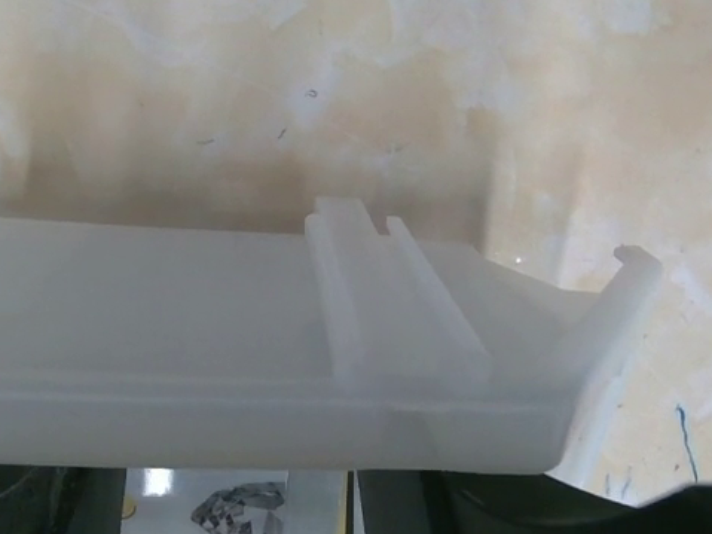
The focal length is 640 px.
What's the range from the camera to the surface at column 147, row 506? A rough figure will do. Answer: 16 cm
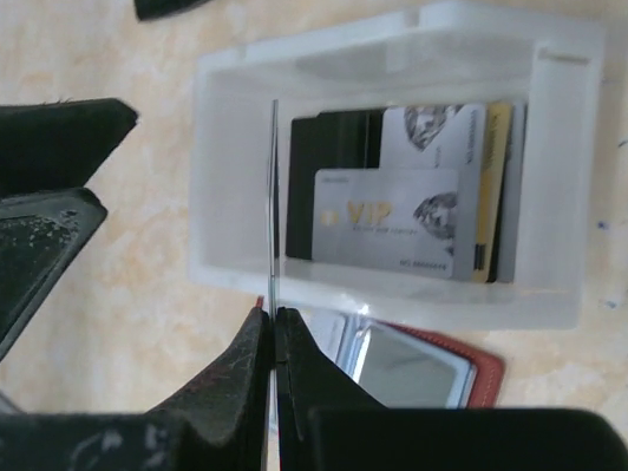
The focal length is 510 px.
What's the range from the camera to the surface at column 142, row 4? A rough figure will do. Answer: 40 cm
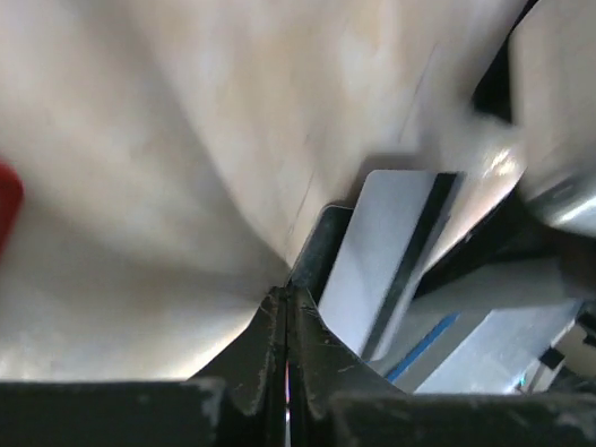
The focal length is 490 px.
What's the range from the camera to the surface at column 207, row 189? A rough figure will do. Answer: 11 cm
